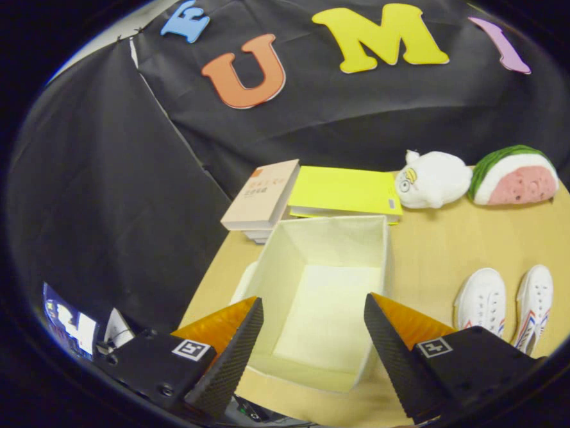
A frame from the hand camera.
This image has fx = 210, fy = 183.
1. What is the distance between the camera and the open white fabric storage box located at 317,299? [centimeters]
37.6 cm from the camera.
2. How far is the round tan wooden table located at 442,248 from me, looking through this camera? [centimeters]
33.1 cm.
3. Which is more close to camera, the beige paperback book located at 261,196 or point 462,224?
Point 462,224 is nearer the lens.
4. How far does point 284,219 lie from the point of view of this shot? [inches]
Roughly 20.1 in.
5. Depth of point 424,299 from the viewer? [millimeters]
277 mm from the camera.
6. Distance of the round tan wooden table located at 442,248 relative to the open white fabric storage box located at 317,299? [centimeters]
I get 28.9 cm.
